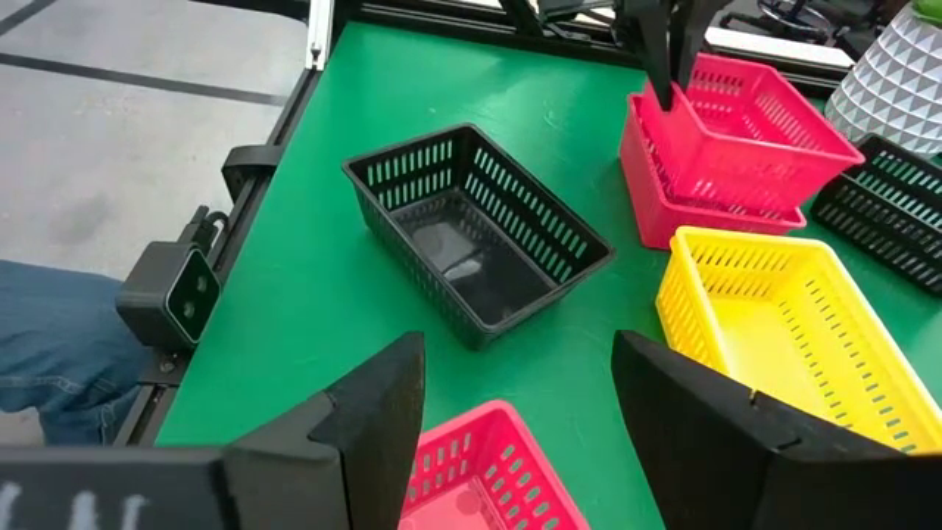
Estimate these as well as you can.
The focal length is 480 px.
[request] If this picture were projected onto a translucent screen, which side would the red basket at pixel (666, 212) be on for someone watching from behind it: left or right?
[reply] left
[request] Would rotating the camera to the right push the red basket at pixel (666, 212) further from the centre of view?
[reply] no
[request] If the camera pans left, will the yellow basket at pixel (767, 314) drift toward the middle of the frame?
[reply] no
